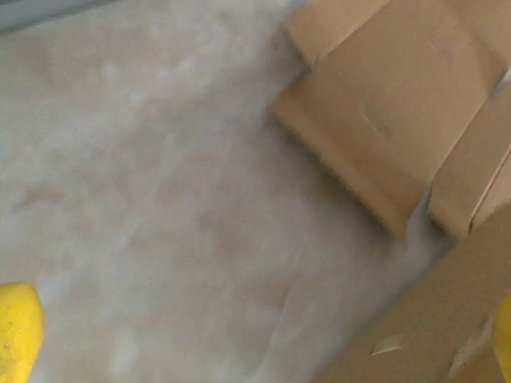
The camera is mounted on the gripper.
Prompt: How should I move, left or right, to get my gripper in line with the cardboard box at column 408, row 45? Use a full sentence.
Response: With the gripper as reference, the cardboard box at column 408, row 45 sits to the right.

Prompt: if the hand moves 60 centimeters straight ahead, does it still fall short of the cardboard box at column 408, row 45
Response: no

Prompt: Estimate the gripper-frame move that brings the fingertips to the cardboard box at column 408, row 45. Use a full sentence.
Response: The gripper should go 14.6 centimeters to the right, 4.2 centimeters down and 40.1 centimeters forward.

